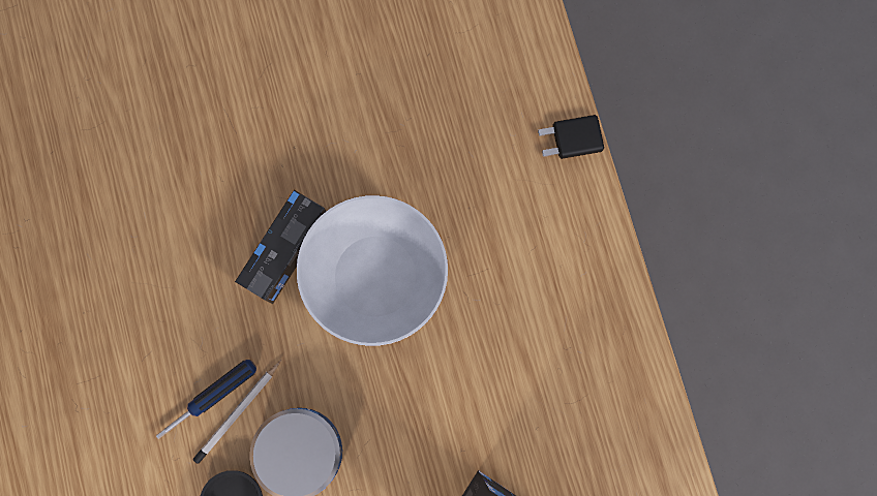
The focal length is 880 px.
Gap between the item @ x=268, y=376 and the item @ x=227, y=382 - 7 mm
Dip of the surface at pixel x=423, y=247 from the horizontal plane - 49 degrees
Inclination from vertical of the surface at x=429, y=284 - 41 degrees
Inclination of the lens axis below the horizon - 82 degrees
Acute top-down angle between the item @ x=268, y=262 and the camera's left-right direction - 59 degrees
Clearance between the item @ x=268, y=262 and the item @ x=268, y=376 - 56 mm
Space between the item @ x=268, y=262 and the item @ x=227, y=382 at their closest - 59 mm
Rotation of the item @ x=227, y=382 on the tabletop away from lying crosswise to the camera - 38 degrees
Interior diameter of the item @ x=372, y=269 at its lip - 137 mm
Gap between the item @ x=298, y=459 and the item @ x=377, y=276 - 76 mm
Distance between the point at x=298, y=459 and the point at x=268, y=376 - 89 mm
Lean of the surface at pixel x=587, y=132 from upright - 90 degrees
